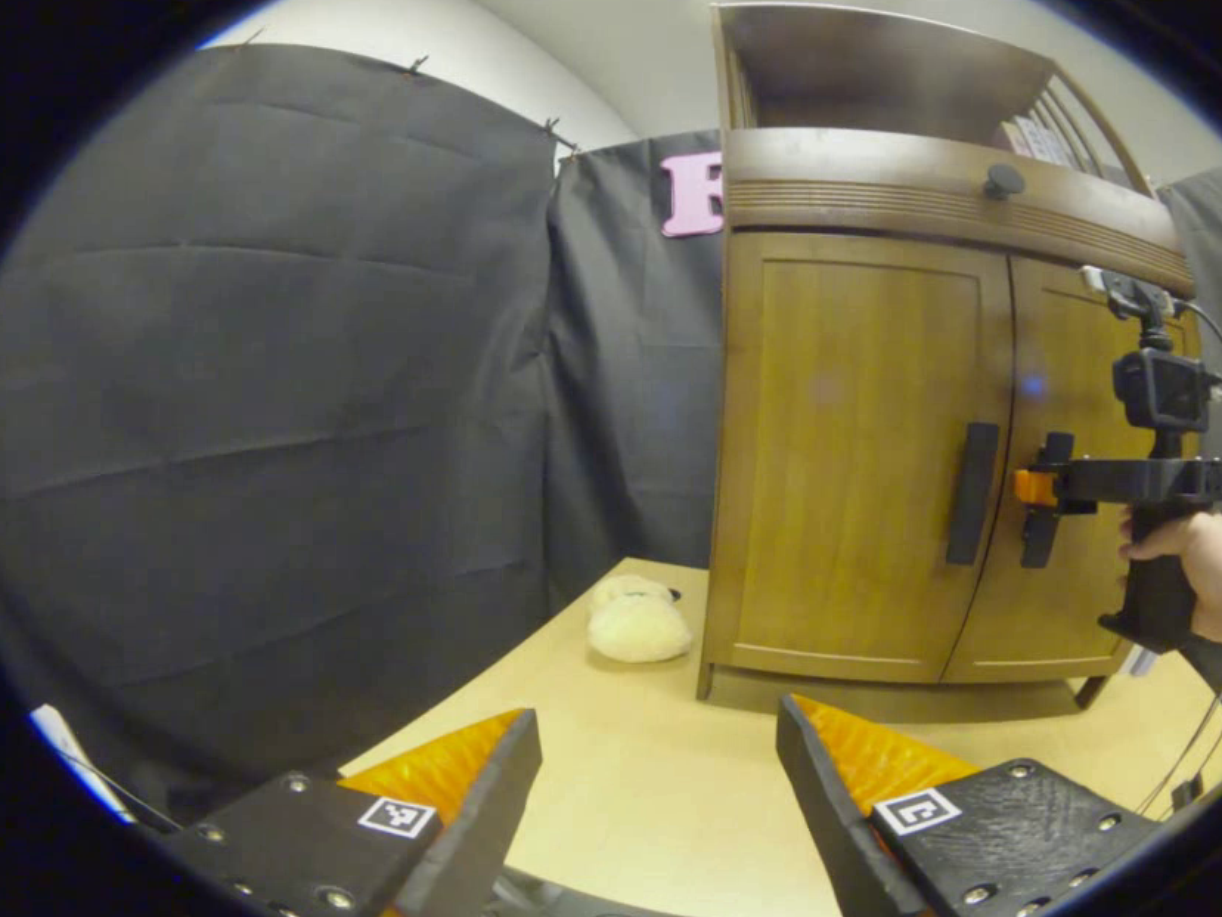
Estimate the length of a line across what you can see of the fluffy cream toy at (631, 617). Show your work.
Actual size ≈ 15.8 cm
Endpoints: (589, 617), (685, 617)
Size in the image = 685 - 589 = 96 px
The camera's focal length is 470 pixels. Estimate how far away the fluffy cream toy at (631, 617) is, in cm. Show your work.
Depth = focal length × actual size / size in the image = 470 × 15.8 / 96 = 77.4 cm
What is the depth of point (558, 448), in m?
1.466
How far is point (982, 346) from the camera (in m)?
0.392
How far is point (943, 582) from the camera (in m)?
0.453
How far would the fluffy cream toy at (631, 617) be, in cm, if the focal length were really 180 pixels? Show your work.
Depth = focal length × actual size / size in the image = 180 × 15.8 / 96 = 29.6 cm
